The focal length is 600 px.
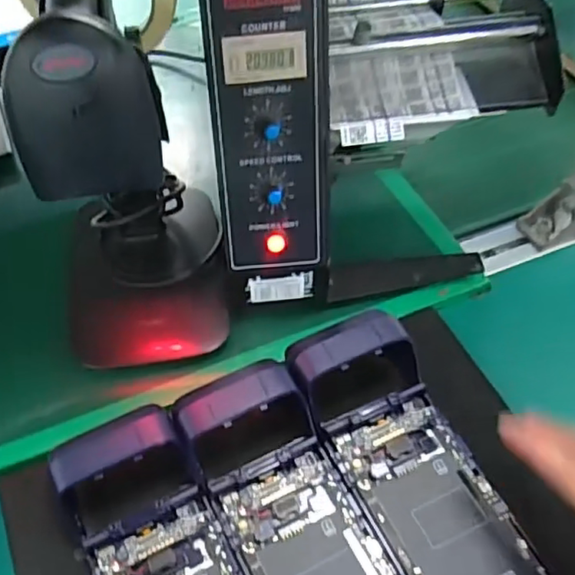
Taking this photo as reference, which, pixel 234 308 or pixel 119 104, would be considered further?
pixel 234 308

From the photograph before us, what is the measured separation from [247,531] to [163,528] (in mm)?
52

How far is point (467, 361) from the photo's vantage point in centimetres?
45.0

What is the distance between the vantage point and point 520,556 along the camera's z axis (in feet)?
1.160

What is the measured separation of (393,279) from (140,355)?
202mm

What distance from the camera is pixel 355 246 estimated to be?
573 millimetres

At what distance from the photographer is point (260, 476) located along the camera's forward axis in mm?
375

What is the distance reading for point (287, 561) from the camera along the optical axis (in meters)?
0.347

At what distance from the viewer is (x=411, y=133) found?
390 millimetres

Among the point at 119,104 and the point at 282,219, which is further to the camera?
the point at 282,219

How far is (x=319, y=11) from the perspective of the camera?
0.353m

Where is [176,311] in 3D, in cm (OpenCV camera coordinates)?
(-8.2, 1.8, 43.7)

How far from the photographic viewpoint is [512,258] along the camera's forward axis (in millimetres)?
531

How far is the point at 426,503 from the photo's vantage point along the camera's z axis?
0.370 m

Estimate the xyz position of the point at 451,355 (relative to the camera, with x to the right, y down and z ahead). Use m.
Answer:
(0.121, 0.051, 0.453)

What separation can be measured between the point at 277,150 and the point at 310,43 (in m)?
0.063

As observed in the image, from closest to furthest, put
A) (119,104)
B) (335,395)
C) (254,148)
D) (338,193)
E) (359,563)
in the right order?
(119,104) → (359,563) → (254,148) → (335,395) → (338,193)

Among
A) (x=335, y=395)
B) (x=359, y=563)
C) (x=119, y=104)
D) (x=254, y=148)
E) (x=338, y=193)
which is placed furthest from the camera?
(x=338, y=193)

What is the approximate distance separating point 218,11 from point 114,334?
224mm

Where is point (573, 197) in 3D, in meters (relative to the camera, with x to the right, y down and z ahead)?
(0.235, -0.072, 0.523)

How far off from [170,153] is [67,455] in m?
0.293

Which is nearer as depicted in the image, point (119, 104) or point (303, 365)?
point (119, 104)

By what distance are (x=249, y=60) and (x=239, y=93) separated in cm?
1.9
